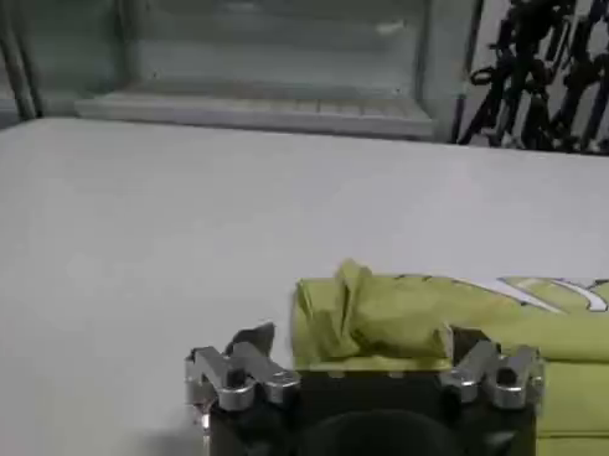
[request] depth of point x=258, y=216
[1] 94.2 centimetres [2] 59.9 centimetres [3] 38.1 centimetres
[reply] [3] 38.1 centimetres
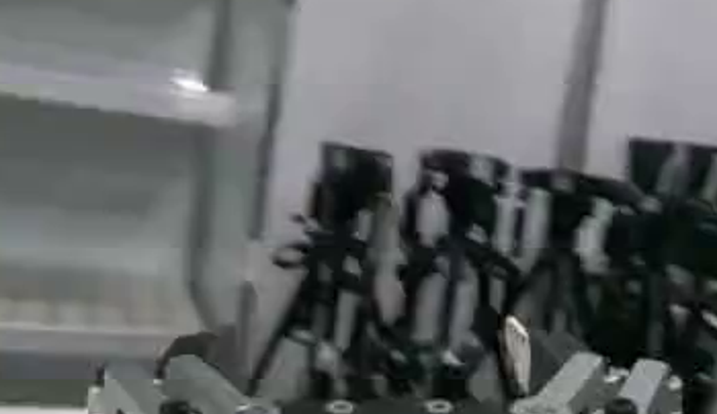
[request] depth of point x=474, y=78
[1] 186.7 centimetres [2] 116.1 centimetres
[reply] [1] 186.7 centimetres
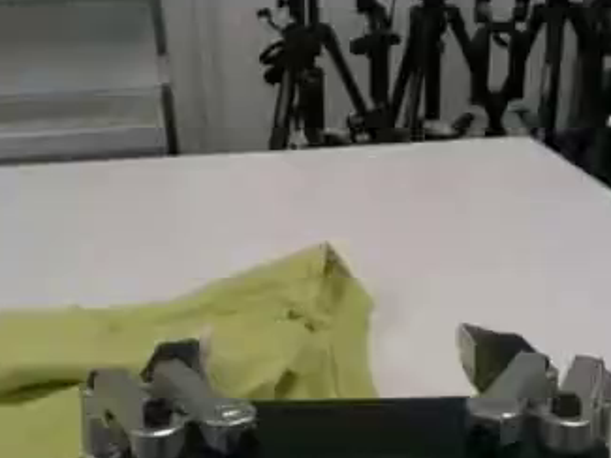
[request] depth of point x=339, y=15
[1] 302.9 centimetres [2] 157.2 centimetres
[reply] [2] 157.2 centimetres
